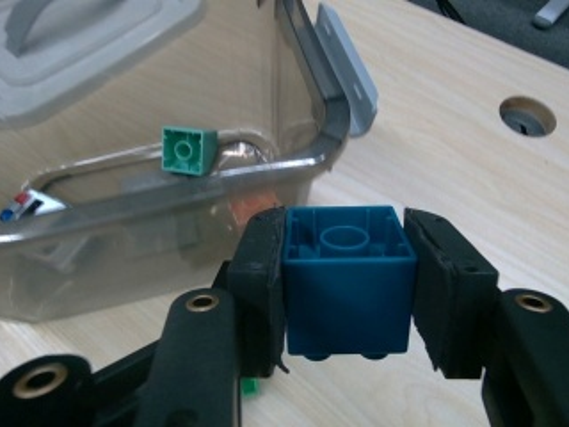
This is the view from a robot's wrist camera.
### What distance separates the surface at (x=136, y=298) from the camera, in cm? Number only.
25.1

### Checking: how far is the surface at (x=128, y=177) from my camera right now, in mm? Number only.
307

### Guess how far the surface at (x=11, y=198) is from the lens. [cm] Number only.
30.6

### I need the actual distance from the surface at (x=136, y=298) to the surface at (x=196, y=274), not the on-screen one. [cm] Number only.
4.4

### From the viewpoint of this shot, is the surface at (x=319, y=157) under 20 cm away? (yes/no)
yes

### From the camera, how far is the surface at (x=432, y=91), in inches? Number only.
13.7

